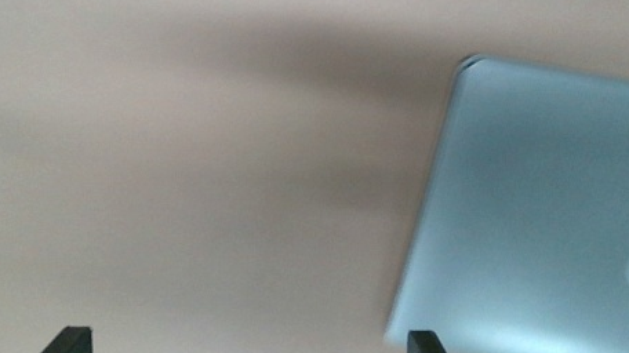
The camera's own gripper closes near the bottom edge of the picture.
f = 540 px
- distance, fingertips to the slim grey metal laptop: 26.3cm
